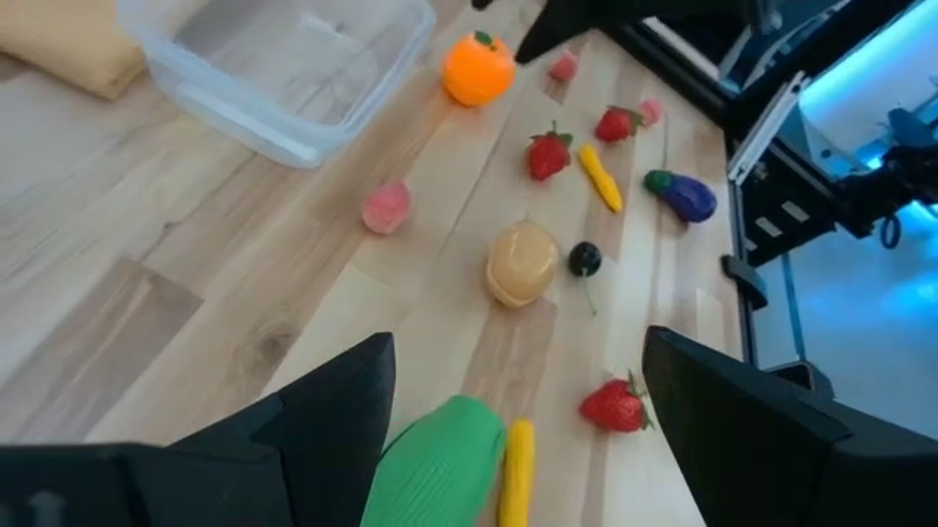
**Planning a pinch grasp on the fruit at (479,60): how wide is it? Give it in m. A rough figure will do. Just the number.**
0.06

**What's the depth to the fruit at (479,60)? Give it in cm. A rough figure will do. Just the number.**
35

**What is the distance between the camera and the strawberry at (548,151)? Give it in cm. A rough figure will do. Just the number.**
37

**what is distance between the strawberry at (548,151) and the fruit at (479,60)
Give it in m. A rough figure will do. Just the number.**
0.09

